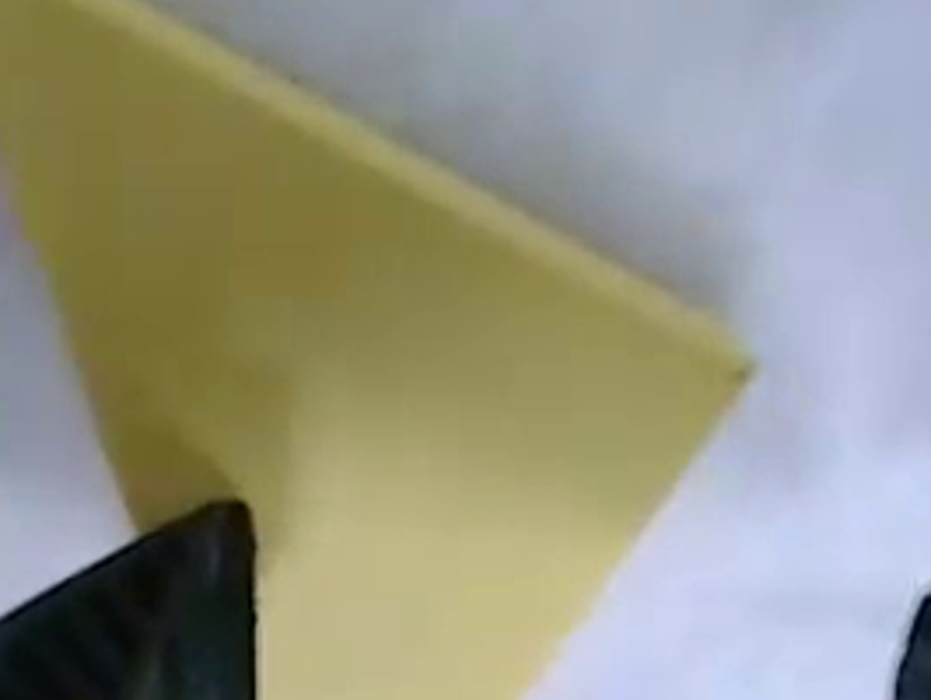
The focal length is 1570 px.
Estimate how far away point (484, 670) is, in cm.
13.0
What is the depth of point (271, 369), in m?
0.118
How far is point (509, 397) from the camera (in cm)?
11.9
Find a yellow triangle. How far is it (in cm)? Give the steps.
Location: (327, 369)
Edges: (105, 446), (612, 262)
Size in pixels = √((612 − 105)² + (446 − 262)²) = 539 px
Actual size ≈ 4.1 cm
Depth = focal length × actual size ÷ size in pixels = 1570 × 4.1 ÷ 539 = 11.9 cm
